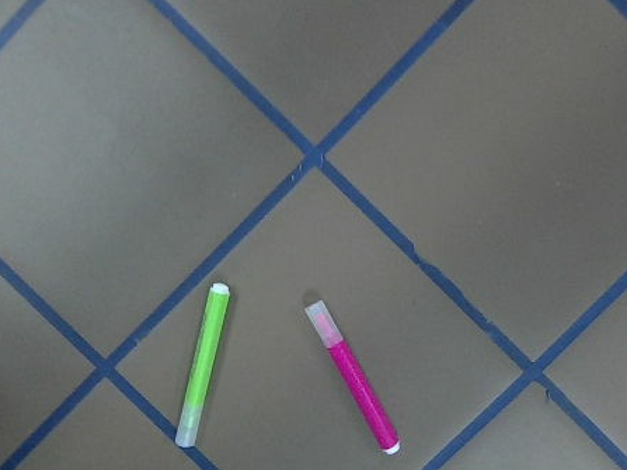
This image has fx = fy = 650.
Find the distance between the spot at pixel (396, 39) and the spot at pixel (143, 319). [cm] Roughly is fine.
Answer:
Roughly 29 cm
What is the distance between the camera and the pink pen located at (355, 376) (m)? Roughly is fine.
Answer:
Roughly 0.50 m
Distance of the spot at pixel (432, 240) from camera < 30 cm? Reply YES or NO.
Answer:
NO
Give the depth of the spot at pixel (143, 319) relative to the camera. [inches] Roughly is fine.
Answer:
Roughly 21 in
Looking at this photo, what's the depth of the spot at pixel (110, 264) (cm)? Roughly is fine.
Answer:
Roughly 53 cm
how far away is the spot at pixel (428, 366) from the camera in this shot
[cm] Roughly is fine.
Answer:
Roughly 51 cm
